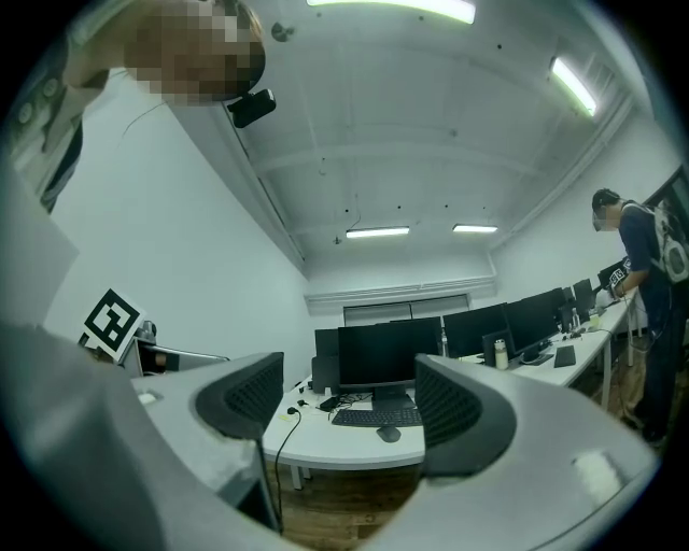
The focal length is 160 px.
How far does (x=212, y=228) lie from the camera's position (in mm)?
1137

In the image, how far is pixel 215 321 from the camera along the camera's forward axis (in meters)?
1.079

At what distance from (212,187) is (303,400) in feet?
5.807

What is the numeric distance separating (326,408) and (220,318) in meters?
1.084

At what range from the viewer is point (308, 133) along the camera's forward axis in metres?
1.746

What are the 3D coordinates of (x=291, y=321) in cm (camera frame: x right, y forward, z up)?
(-89.9, 266.2, -76.0)

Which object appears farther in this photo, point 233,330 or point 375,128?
point 375,128

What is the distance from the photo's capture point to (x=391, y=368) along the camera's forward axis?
755 millimetres

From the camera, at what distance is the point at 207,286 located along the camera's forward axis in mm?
1042

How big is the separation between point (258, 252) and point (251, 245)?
0.173 metres

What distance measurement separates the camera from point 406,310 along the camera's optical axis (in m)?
4.008

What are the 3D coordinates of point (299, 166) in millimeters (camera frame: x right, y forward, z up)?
(-690, 2226, 1736)

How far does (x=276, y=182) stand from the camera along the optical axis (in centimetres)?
245.0

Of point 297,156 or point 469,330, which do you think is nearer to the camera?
point 469,330

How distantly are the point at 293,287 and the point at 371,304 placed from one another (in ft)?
6.398

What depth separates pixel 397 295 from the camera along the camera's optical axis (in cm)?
373.8

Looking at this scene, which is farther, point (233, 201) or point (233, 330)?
point (233, 201)
